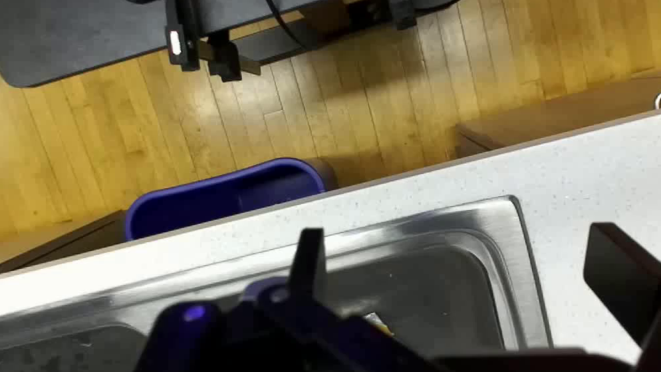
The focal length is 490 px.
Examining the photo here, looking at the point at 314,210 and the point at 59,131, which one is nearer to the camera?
the point at 314,210

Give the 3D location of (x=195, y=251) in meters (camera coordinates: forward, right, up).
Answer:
(0.537, -0.146, -0.071)

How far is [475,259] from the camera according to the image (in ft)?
1.659

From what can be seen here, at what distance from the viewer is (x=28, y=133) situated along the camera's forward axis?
57.84 inches

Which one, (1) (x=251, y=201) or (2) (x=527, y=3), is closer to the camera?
(1) (x=251, y=201)

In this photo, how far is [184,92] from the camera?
139.3cm

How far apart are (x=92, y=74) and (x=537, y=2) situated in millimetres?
1231

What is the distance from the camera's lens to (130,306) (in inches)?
21.95

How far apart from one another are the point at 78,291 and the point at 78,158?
1.030 metres

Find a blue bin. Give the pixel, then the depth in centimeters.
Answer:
(227, 197), 105.1 centimeters

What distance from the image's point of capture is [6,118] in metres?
1.469

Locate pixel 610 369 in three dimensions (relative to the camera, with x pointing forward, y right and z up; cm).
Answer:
(8.5, 5.1, -3.3)

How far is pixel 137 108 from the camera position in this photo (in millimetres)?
1417

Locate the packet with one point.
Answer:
(379,323)

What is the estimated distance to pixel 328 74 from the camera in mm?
1337

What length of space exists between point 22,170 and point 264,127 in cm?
73.4

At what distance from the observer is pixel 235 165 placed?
1.414m

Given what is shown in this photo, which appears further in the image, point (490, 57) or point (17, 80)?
point (490, 57)

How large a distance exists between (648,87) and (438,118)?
0.501m
